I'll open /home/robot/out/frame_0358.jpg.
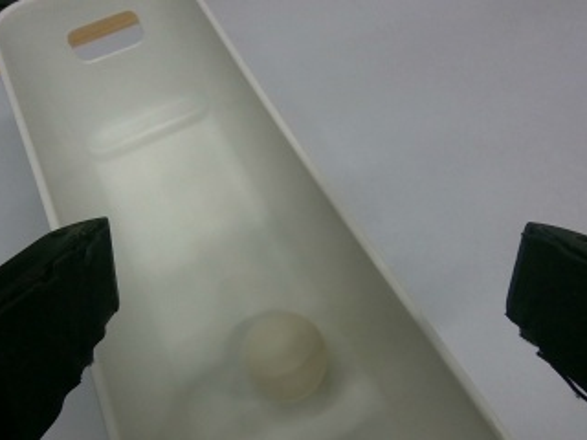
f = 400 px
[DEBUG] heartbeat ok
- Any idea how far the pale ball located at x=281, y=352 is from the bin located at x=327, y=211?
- 94 millimetres.
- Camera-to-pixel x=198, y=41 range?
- 213 millimetres.
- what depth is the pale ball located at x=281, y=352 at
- 206 millimetres.
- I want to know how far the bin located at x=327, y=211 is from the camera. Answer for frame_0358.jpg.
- 149 millimetres.
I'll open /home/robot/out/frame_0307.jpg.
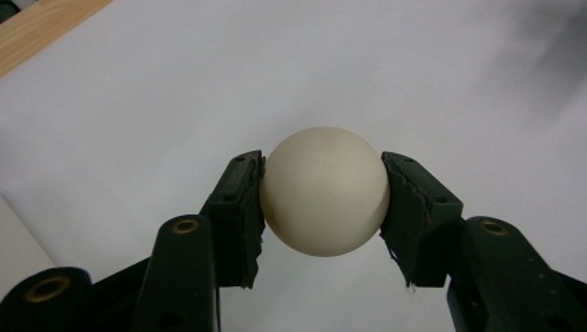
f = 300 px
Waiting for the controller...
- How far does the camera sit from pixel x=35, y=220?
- 230 millimetres.
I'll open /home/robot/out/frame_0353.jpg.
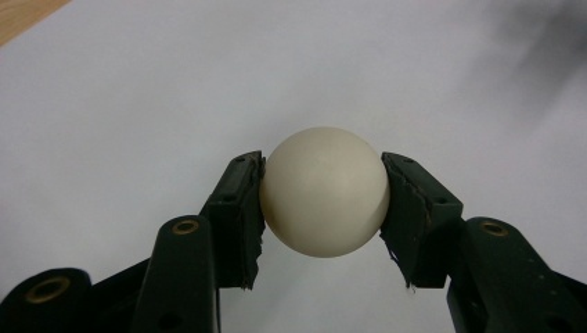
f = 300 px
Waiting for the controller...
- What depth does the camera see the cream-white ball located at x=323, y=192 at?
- 69 millimetres.
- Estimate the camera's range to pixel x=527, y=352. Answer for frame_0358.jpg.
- 210 millimetres.
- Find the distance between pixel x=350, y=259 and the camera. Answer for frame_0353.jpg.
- 207 millimetres.
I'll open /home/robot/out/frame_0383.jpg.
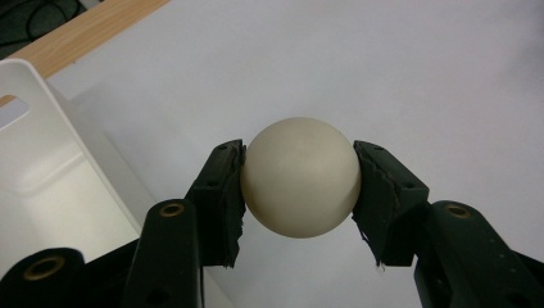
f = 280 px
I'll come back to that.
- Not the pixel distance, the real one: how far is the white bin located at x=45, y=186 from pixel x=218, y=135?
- 165 millimetres.
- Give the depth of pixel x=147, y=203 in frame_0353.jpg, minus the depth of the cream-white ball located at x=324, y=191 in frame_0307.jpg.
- 151 millimetres.
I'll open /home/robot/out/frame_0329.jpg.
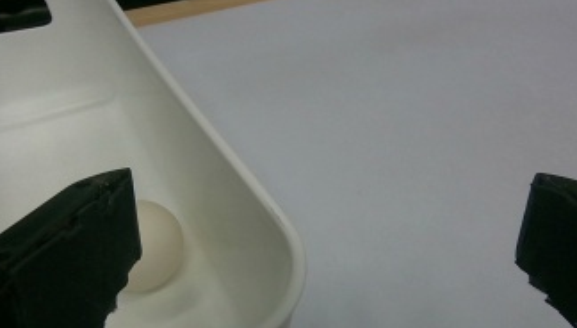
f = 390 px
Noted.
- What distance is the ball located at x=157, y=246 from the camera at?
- 175 millimetres.
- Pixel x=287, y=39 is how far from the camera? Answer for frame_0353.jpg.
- 279 millimetres.
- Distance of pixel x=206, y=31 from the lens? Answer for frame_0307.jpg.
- 301 millimetres.
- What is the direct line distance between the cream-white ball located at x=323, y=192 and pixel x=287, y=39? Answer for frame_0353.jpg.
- 244 millimetres.
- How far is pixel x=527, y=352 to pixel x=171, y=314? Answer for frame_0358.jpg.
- 189 millimetres.
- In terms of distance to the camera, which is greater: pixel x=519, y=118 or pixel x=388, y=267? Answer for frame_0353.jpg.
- Pixel x=519, y=118.
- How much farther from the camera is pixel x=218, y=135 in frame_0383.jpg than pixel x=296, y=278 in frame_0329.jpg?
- 185 millimetres.
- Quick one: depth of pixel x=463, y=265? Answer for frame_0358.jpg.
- 230 millimetres.
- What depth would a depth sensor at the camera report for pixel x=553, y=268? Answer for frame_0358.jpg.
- 76 millimetres.
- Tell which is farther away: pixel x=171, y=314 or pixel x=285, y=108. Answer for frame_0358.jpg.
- Pixel x=285, y=108.
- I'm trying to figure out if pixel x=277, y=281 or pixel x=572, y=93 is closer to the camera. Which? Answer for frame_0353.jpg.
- Pixel x=277, y=281.
